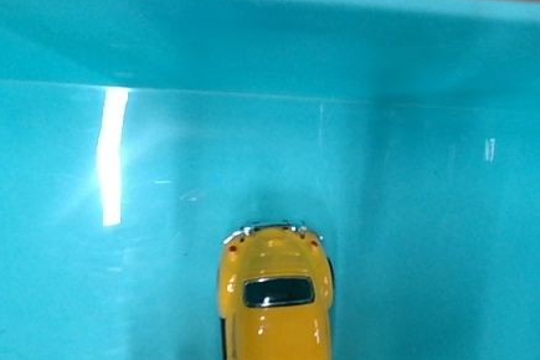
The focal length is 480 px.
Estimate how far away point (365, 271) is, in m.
0.213
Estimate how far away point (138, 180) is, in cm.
19.8
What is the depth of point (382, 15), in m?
0.109
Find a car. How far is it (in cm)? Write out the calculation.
Position in the image: (276, 351)
Edge pixels: (224, 350), (331, 347)
Size in the image = √((331 - 224)² + (350 - 347)²) = 107 px
Physical size ≈ 4.0 cm
Distance = focal length · physical size / size in the image = 480 · 4.0 / 107 = 17.9 cm
